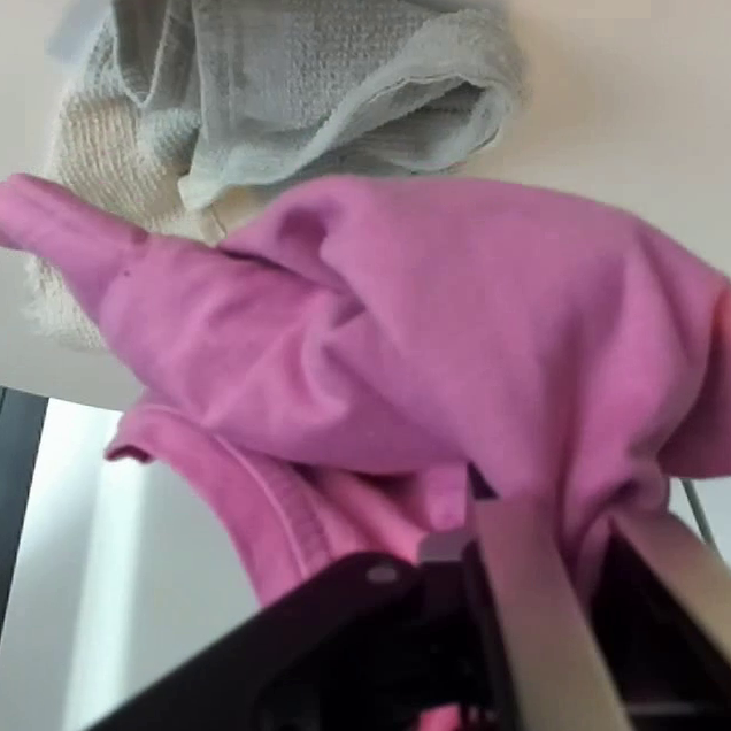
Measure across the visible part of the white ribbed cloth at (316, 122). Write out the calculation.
True span ~ 20.5 cm
Edge pixels: (71, 87), (483, 146)
Span in the image = sqrt((483 - 71)**2 + (146 - 87)**2) = 416 px
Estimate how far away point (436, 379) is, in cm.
13.5
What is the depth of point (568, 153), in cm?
48.0
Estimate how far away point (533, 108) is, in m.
0.46
